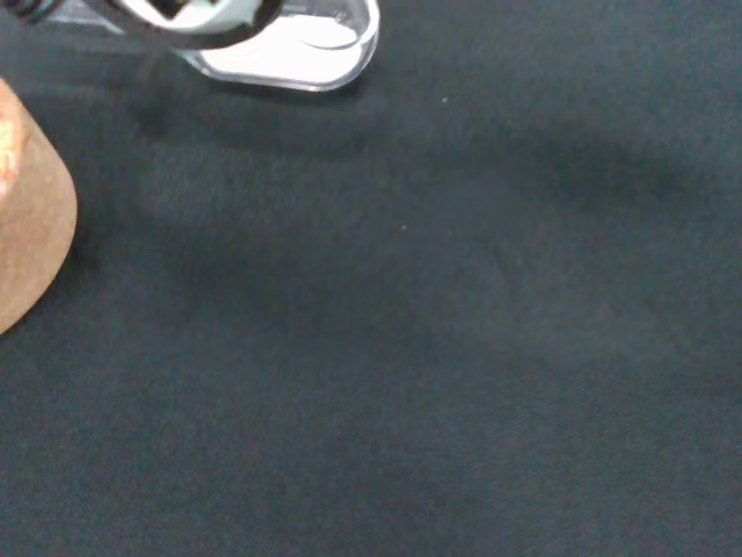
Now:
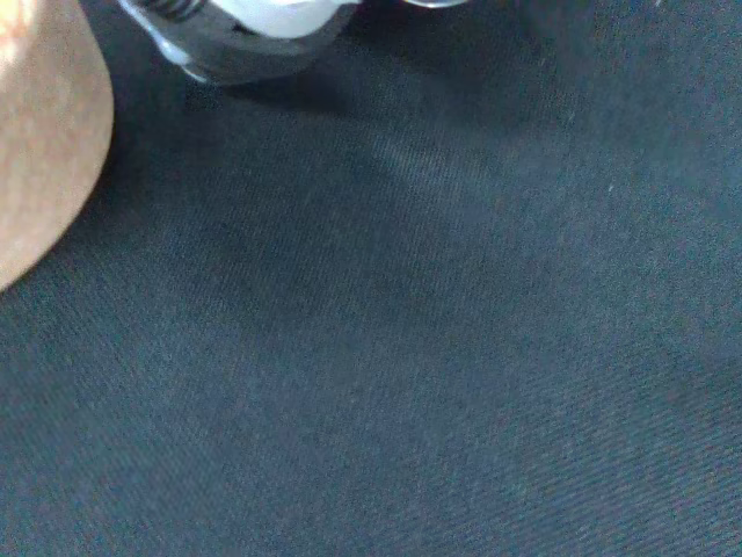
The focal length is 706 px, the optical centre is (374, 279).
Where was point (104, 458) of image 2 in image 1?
[73, 424]
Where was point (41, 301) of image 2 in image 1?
[33, 333]
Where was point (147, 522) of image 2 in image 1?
[99, 459]
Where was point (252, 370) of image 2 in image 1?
[163, 366]
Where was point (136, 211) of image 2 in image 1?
[92, 272]
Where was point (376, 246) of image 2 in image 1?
[244, 282]
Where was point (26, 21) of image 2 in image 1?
[11, 168]
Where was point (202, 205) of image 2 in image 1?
[133, 265]
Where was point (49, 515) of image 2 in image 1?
[40, 459]
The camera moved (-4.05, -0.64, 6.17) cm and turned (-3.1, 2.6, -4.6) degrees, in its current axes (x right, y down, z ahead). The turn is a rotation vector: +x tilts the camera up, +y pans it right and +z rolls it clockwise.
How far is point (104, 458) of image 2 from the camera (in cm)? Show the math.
Same point in image 1: (73, 424)
Lens distortion: small
Corrected for the turn = (73, 424) rotated by (3.1, -2.6, 4.6) degrees = (28, 361)
Disparity in y = 361 - 458 = -97 px
Pixels from centre = 361 - 279 = 82 px
Depth = (focal length × move down - pixels from centre × move ahead) / disparity = (706 × (-0.64) - 82 × 6.17) / (-97) = (-451.84 - 505.94) / (-97) = -957.78 / (-97) = 9.9 cm
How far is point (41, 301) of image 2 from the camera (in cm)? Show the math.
Same point in image 1: (33, 333)
Lens distortion: small
Corrected for the turn = (33, 333) rotated by (3.1, -2.6, 4.6) degrees = (-9, 266)
Disparity in x = -9 - 41 = -50 px
Pixels from centre = -9 - 374 = -383 px
Depth = (focal length × move right - pixels from centre × move ahead) / disparity = (706 × (-4.05) - (-383) × 6.17) / (-50) = (-2859.3 - (-2363.11)) / (-50) = -496.19 / (-50) = 9.9 cm
